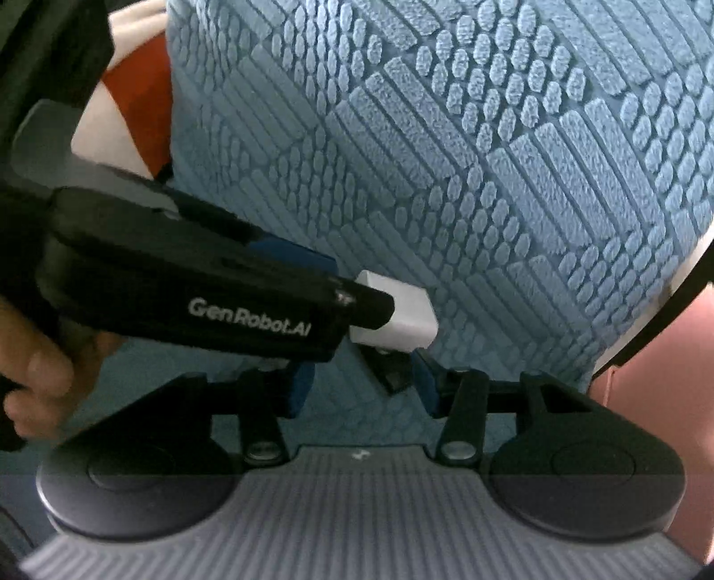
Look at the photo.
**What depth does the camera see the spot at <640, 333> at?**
I'd say 133 millimeters.

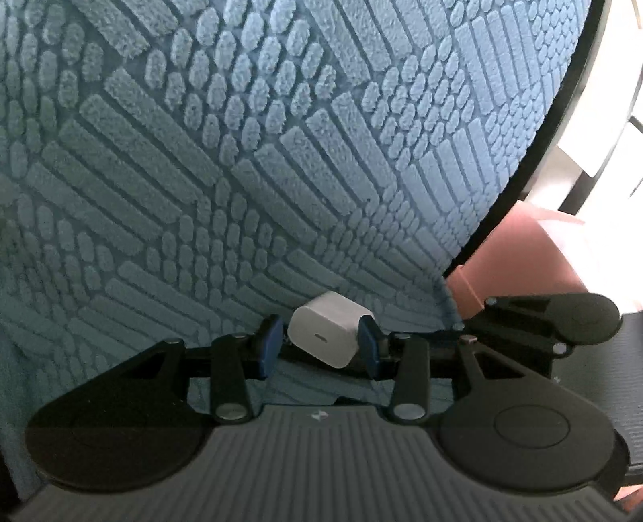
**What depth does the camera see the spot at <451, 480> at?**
I'd say 38 millimeters.

